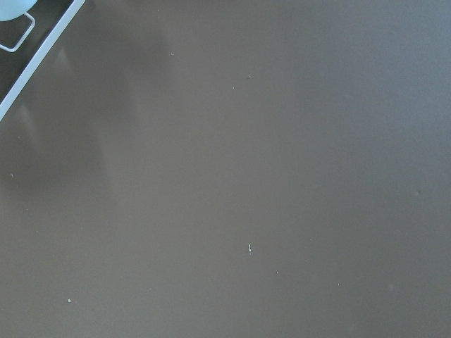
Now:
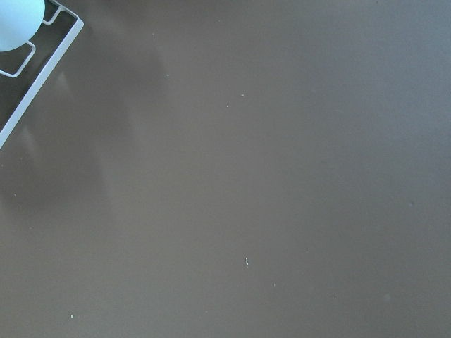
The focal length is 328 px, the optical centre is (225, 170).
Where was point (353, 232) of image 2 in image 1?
[359, 220]
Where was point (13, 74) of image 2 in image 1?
[12, 49]
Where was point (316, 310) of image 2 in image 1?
[320, 298]
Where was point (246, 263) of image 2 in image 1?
[249, 249]
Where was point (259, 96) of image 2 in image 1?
[267, 79]
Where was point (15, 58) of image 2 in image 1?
[14, 31]
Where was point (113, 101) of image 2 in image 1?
[116, 80]
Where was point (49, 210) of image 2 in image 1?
[48, 191]
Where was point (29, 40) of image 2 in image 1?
[28, 12]
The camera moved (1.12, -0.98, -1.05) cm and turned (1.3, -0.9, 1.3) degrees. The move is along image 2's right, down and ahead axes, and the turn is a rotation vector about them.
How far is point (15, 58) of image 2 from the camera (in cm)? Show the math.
In image 1: (14, 31)
Lens distortion: small
Corrected for the turn = (14, 31) rotated by (-1.3, 0.9, -1.3) degrees = (20, 46)
Disparity in y = 46 - 58 = -12 px
Pixels from centre = 46 - 170 = -124 px
Depth = (focal length * move down - pixels from centre * move ahead) / disparity = (328 * (-0.98) - (-124) * (-1.05)) / (-12) = (-321.44 - 130.2) / (-12) = -451.64 / (-12) = 37.6 cm
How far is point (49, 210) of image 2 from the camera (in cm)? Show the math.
In image 1: (48, 191)
Lens distortion: small
Corrected for the turn = (48, 191) rotated by (-1.3, 0.9, -1.3) degrees = (55, 202)
Disparity in y = 202 - 210 = -8 px, too small to triangulate
Estimated depth ~ 38.1 cm
